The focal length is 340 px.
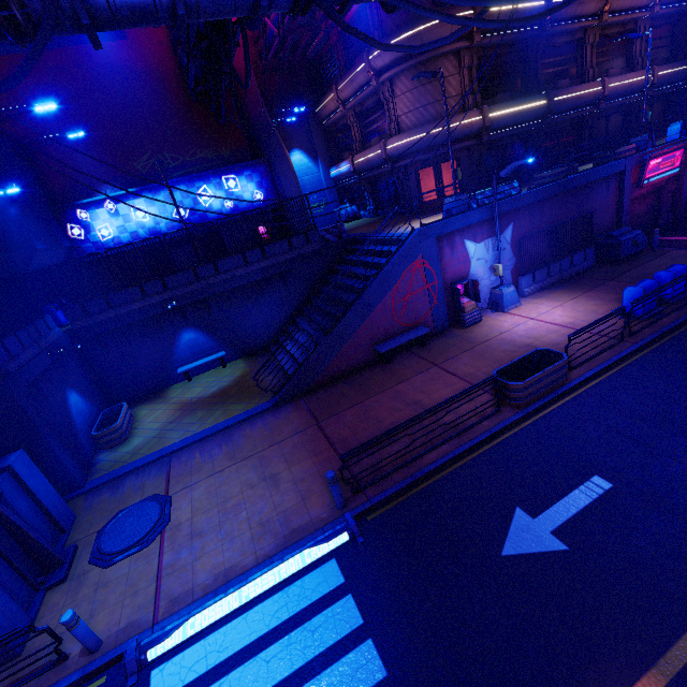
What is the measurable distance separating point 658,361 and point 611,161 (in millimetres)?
13178

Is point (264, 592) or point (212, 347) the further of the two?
point (212, 347)

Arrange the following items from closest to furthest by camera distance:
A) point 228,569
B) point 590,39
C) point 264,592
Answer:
point 264,592
point 228,569
point 590,39

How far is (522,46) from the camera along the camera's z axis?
20156 mm

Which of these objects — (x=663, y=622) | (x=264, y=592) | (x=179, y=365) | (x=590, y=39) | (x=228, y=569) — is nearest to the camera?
(x=663, y=622)

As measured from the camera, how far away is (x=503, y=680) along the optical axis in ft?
16.5

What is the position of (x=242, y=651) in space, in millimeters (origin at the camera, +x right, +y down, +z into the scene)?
(-1843, 5589, 6242)

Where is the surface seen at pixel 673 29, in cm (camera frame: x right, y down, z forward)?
(2389, -2272, 2486)

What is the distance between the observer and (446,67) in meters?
19.0

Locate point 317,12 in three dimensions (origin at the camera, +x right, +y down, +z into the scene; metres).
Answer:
(-1.73, -21.74, 22.55)

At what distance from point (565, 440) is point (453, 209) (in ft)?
35.3

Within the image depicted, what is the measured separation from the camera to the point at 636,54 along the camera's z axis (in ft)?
77.6

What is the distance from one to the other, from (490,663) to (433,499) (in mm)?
3088

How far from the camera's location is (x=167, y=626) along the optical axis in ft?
22.3

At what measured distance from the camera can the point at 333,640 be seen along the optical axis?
603cm

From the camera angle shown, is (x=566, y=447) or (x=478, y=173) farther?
(x=478, y=173)

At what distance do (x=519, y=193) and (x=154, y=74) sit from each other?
21.0 metres

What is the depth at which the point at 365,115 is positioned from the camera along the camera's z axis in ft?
80.3

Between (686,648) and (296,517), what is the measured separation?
6924 mm

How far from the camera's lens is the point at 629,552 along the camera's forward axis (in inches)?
239

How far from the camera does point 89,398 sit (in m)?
14.9

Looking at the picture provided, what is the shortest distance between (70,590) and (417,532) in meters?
8.28

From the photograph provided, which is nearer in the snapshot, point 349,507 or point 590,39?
point 349,507
